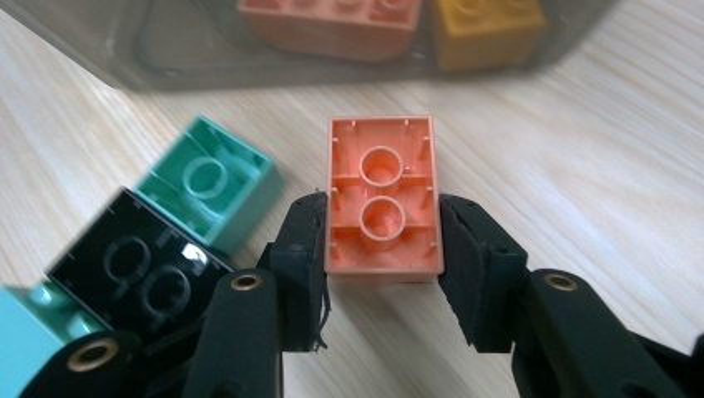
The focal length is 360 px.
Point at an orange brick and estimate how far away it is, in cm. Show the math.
Position in the image: (382, 166)
Opposite edges: (384, 118), (384, 281)
Size in pixels = 281 - 118 = 163 px
Real size ≈ 4.4 cm
Distance from the camera = focal length × real size / size in pixels = 360 × 4.4 / 163 = 9.7 cm
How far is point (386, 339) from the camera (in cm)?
11.2
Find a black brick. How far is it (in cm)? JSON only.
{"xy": [138, 267], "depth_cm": 10.3}
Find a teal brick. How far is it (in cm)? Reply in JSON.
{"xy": [210, 186], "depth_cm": 11.7}
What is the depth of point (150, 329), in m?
0.097
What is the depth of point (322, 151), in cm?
13.6
